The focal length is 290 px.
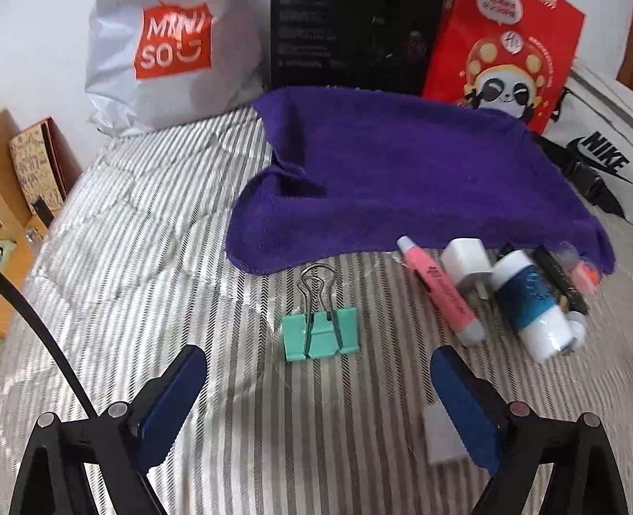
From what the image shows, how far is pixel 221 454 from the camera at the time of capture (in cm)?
11.8

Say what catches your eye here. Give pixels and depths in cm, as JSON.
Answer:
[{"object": "small white cylinder", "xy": [443, 436], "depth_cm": 11.0}, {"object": "striped mattress", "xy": [144, 242], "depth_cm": 20.0}, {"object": "green binder clip", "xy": [321, 329], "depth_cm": 15.3}]

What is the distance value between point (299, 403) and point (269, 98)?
29.2 cm

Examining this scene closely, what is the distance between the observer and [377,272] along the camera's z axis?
0.635ft

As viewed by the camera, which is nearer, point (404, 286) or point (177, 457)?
point (177, 457)

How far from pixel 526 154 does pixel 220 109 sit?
400mm

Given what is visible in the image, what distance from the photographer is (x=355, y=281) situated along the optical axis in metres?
0.188

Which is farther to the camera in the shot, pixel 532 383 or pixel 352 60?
pixel 352 60

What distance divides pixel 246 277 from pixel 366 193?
0.120m

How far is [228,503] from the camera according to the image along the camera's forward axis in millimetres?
101

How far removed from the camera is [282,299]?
0.581 ft

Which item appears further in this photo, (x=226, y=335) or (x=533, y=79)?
(x=533, y=79)

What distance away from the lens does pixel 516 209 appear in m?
0.242

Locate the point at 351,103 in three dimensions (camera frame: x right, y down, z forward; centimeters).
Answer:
(4.0, -18.0, 30.5)

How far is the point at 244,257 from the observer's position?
0.178 meters

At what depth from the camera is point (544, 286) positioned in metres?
0.151

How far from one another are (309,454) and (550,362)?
7.05 inches

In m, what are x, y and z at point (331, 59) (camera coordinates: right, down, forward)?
(0.019, -0.250, 0.306)
